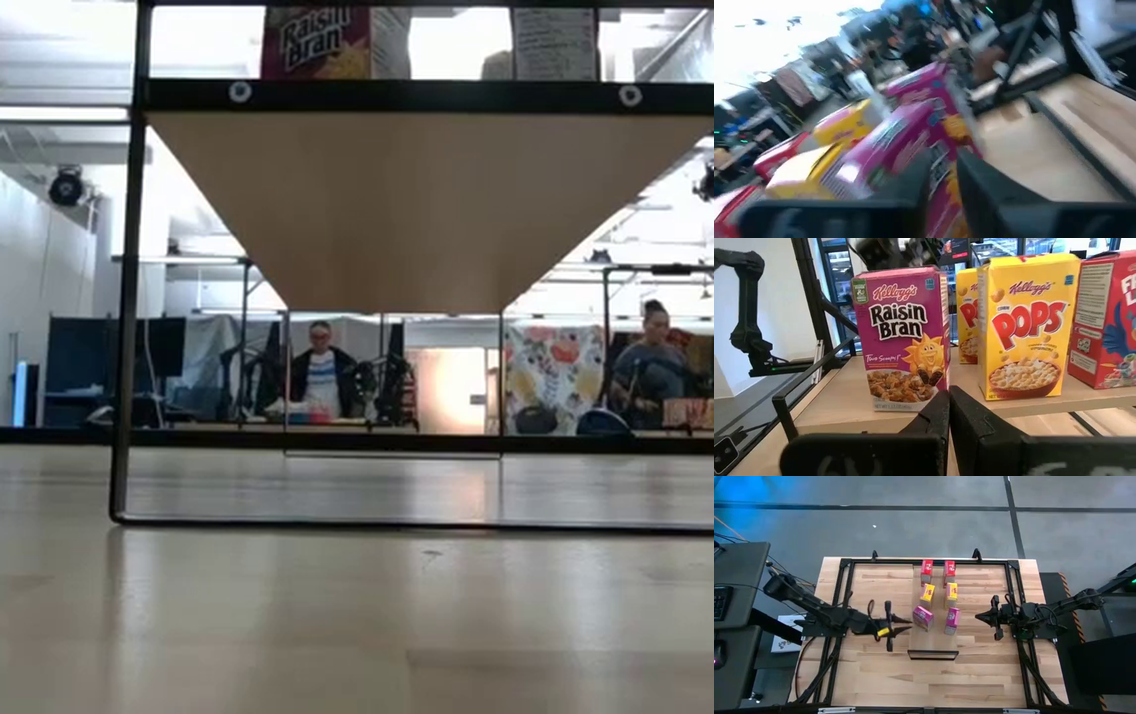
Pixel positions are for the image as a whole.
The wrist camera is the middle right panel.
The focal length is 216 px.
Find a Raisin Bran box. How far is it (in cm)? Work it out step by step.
Location: (902, 337)
Edges: (897, 269), (910, 411)
Size in the image = √((910 - 897)² + (411 - 269)²) = 143 px
Real size ≈ 12.4 cm
Distance from the camera = focal length × real size / size in the image = 216 × 12.4 / 143 = 18.7 cm
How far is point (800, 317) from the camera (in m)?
2.98
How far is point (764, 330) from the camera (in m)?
2.95
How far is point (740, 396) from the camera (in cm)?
250.1
